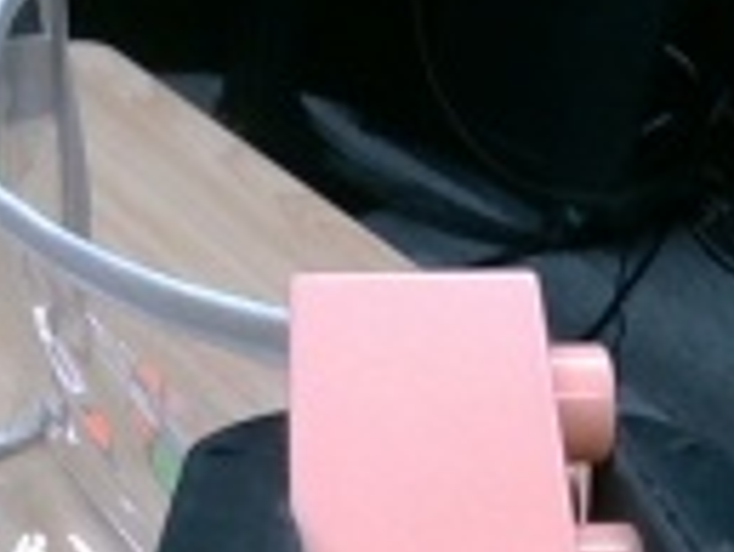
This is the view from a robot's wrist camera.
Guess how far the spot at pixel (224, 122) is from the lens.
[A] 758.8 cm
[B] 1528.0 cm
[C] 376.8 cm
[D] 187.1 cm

D

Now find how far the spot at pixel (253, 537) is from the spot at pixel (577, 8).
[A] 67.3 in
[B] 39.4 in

A

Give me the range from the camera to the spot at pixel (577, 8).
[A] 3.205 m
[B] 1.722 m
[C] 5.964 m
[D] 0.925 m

B

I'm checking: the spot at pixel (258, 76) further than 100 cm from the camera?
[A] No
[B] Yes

B

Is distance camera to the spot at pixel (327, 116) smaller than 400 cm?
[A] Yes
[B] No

A

